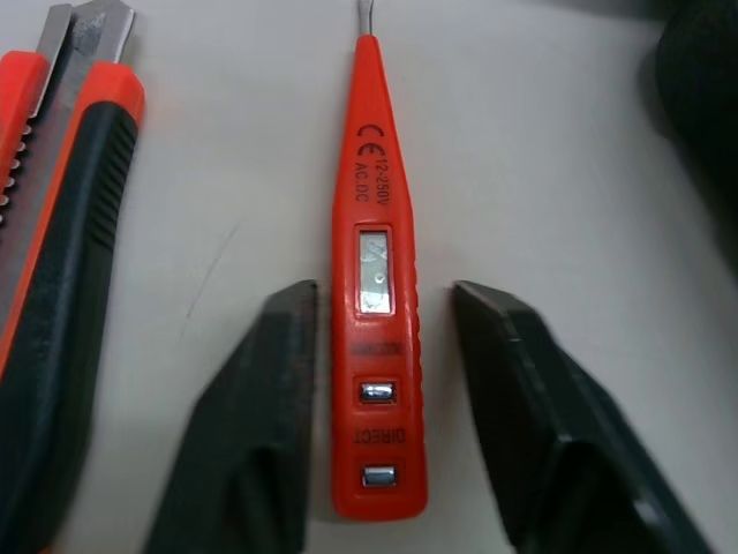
Operator: How far into the scene is the red-and-black knife near (69, 231), counting from the camera?
(a) 4.4 cm
(b) 18.2 cm
(c) 8.9 cm
(d) 2.1 cm
Robot: (c) 8.9 cm
Operator: depth from camera for the red tester near (375, 173)
(a) 6.1 cm
(b) 10.2 cm
(c) 17.0 cm
(d) 28.3 cm
Robot: (b) 10.2 cm
Operator: Range to point (331, 209)?
(a) 6.9 cm
(b) 10.9 cm
Robot: (b) 10.9 cm
